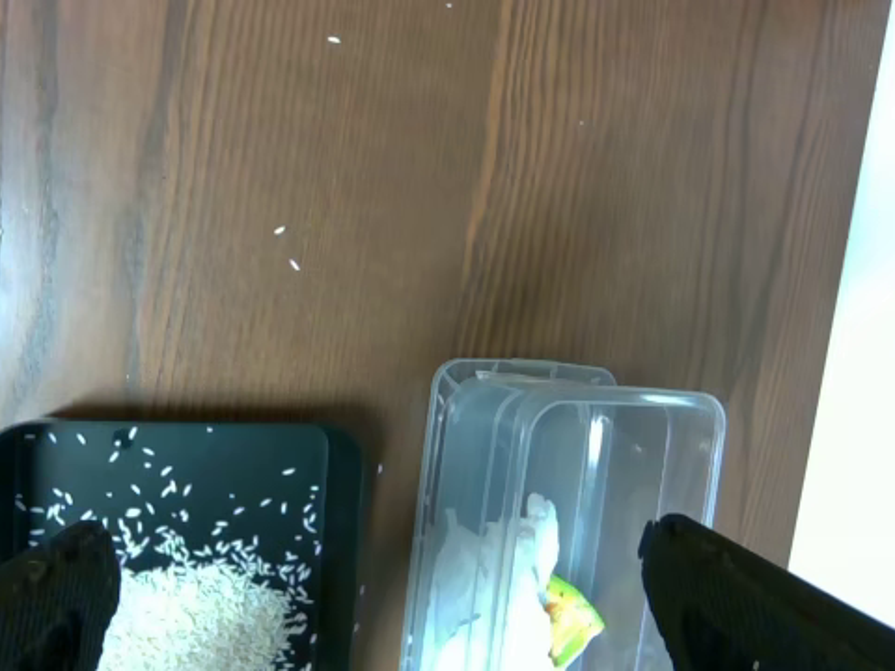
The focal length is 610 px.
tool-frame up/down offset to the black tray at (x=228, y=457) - Down by 5.6 inches.
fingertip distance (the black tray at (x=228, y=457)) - 10.6 inches.
